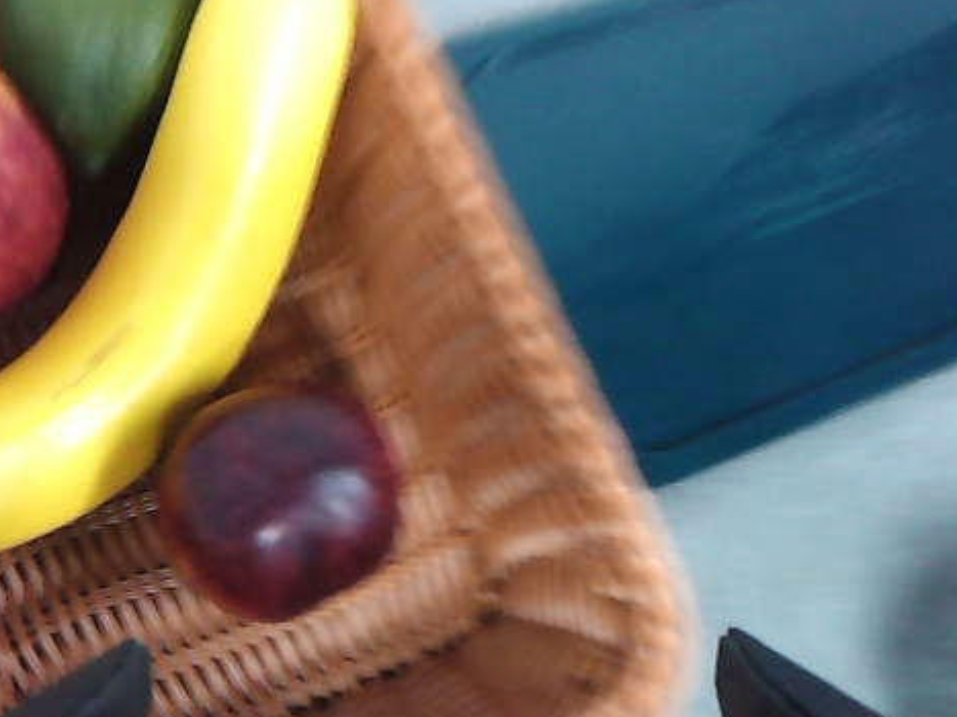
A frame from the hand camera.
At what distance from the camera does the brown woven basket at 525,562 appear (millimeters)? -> 260 millimeters
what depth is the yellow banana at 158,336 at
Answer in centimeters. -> 23.6 centimeters
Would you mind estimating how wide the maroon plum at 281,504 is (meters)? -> 0.059 meters
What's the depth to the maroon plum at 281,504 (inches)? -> 8.4 inches
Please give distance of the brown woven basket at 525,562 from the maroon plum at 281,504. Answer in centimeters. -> 7.8 centimeters
